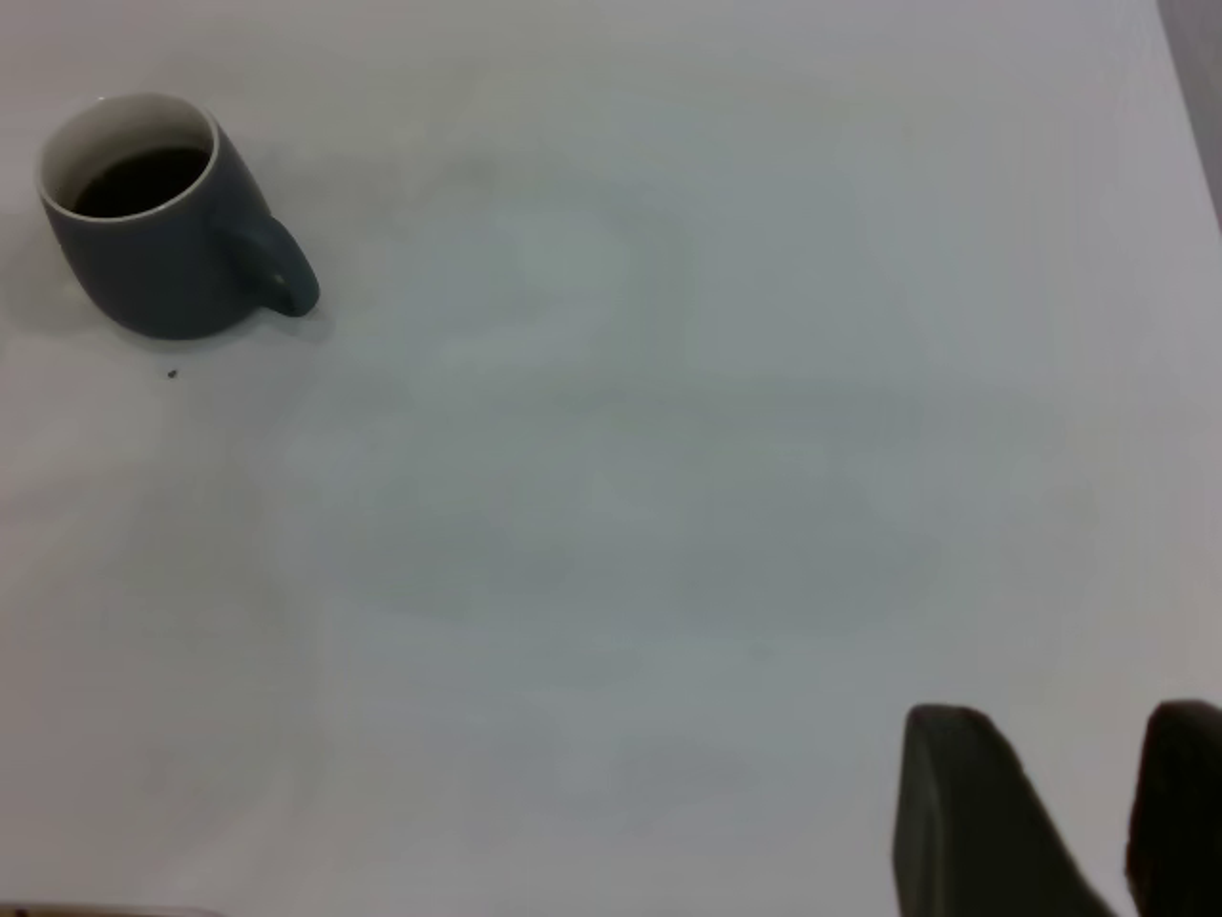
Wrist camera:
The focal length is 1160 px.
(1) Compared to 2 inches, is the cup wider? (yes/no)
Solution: yes
